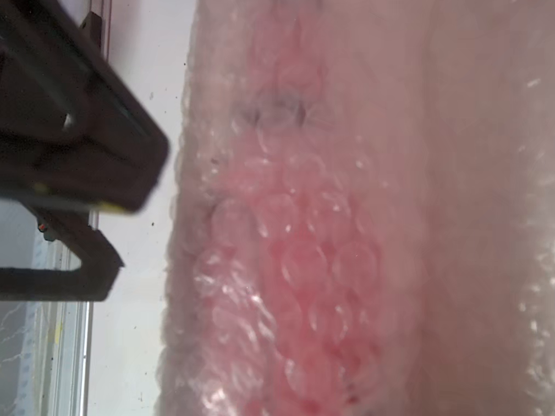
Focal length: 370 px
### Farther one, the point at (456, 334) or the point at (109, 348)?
the point at (109, 348)

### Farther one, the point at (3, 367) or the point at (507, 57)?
the point at (3, 367)

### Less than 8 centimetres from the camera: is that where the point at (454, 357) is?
no

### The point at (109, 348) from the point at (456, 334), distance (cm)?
20.8 centimetres

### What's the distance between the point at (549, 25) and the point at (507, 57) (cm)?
1.1 centimetres

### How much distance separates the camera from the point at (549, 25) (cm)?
10.7 centimetres

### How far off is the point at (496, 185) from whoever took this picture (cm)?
10.4 centimetres

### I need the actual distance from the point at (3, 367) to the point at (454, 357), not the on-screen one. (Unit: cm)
41.4 centimetres

